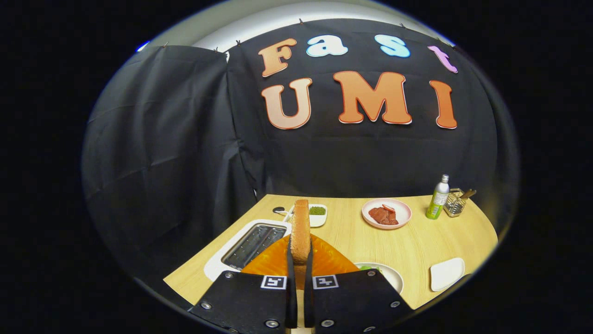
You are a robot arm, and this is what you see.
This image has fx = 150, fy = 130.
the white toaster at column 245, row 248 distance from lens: 9.8 inches
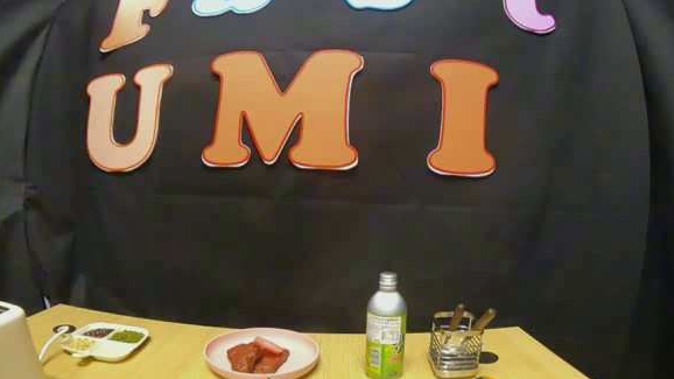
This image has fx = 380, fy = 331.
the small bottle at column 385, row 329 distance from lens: 21.3 inches
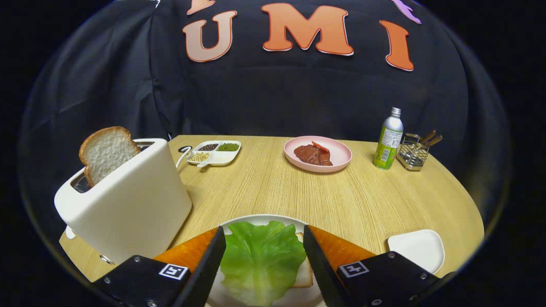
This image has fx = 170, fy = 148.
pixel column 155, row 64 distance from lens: 26.4 inches
